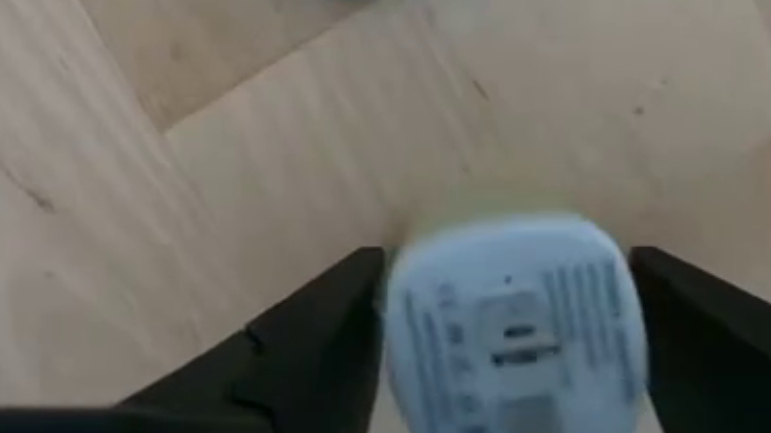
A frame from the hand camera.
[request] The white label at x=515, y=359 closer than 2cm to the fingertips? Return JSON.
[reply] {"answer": false}
